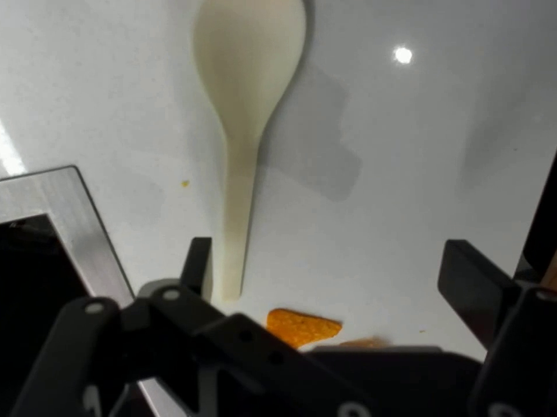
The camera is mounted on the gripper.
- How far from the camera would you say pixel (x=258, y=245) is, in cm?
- 19.3 cm.
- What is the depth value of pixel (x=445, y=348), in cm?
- 28.0 cm.
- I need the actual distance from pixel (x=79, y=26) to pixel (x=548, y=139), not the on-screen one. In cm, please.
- 19.2 cm.
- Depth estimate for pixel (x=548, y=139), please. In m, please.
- 0.195 m.
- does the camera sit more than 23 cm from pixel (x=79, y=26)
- No.
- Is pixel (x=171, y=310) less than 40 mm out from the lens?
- No.
